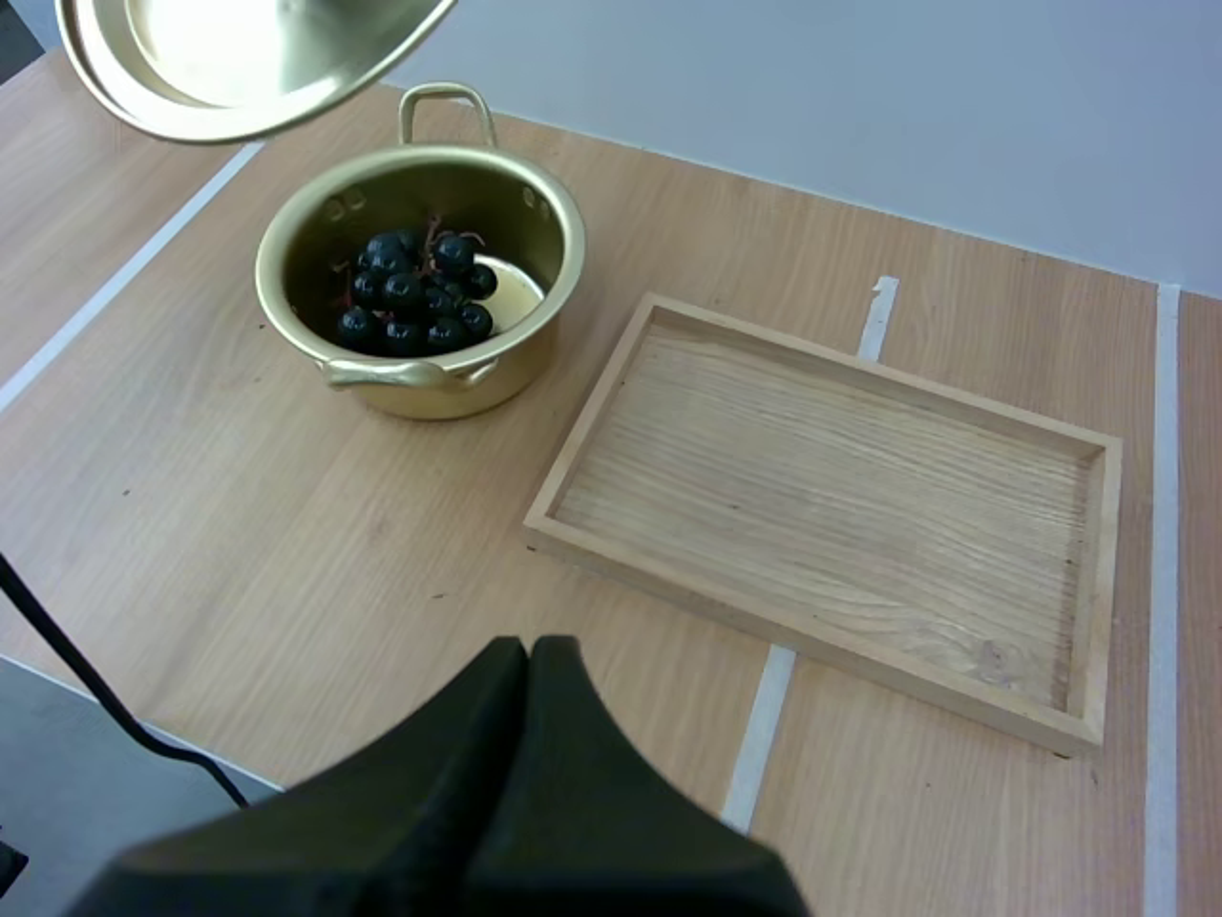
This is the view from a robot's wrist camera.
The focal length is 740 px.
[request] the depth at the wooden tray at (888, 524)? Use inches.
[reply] Close to 14.4 inches.
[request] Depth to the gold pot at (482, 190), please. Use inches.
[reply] Estimated at 16.8 inches.
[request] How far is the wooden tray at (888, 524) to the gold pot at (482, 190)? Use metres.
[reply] About 0.291 metres.
